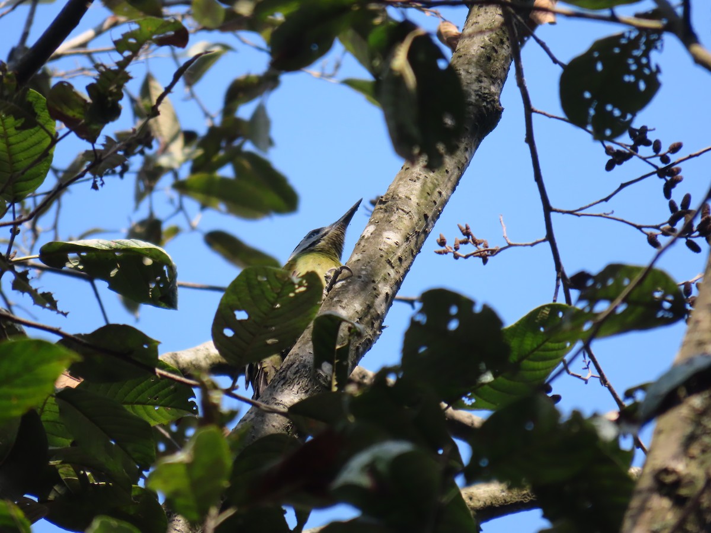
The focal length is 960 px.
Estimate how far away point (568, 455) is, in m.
0.881
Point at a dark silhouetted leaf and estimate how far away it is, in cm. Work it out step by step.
Position in the image: (121, 267)
Opposite edges: (42, 246), (176, 284)
Apparent span = √((176 - 42)² + (284 - 246)²) = 139 px
Physical span ≈ 16.7 cm
Depth = focal length · physical span / apparent span = 960 · 16.7 / 139 = 115.3 cm
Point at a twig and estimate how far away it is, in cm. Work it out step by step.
Position in the image: (535, 159)
Opposite edges: (505, 10), (565, 302)
Apparent span = √((565 - 505)² + (302 - 10)²) = 298 px
Physical span ≈ 34.0 cm
Depth = focal length · physical span / apparent span = 960 · 34.0 / 298 = 109.5 cm
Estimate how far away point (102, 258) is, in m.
1.157
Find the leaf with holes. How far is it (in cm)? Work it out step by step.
Position in the image: (420, 97)
Opposite edges: (406, 22), (434, 167)
Apparent span = √((434 - 406)² + (167 - 22)²) = 148 px
Physical span ≈ 14.4 cm
Depth = focal length · physical span / apparent span = 960 · 14.4 / 148 = 93.4 cm
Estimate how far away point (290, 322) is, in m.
1.041
